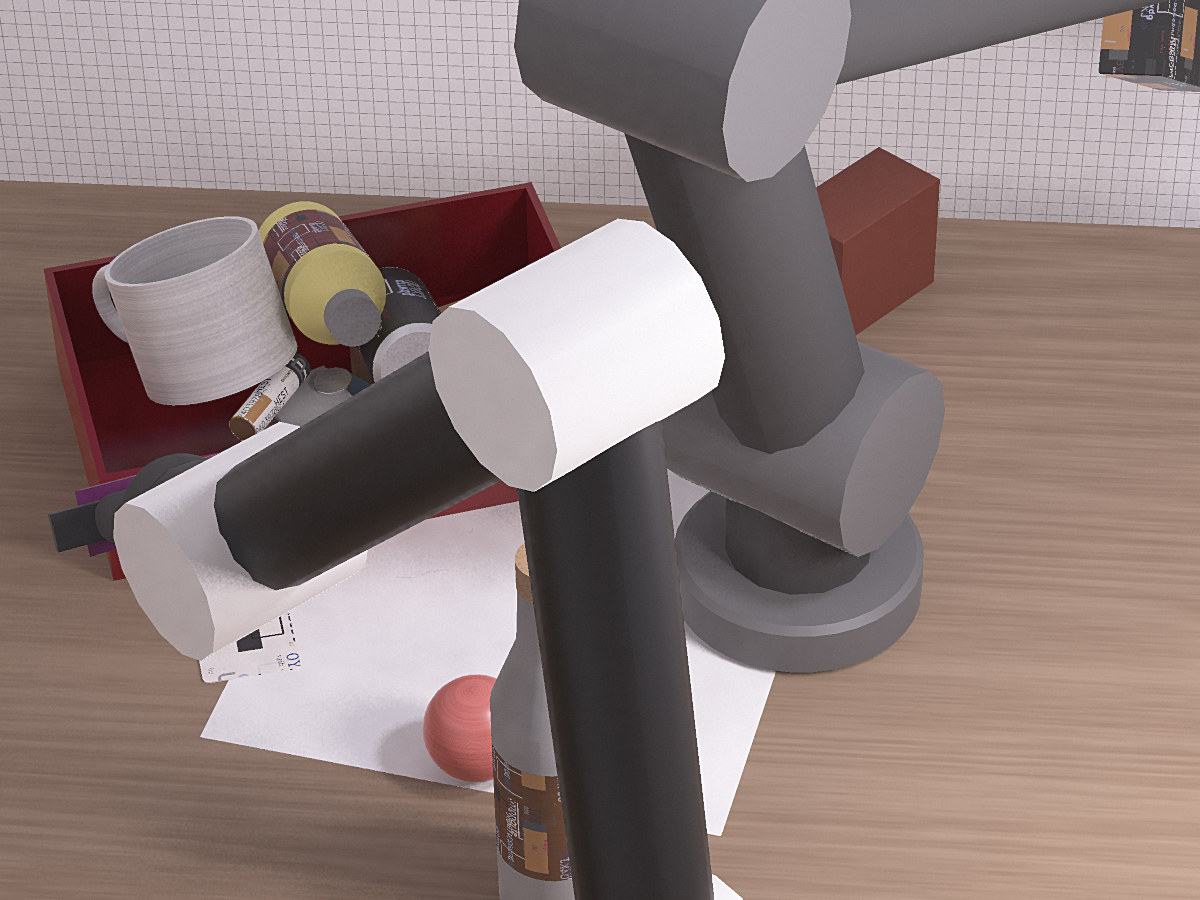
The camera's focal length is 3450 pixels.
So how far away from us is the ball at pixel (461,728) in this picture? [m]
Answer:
1.79
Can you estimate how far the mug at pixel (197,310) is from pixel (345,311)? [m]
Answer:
0.08
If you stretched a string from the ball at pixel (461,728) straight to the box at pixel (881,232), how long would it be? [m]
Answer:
0.46
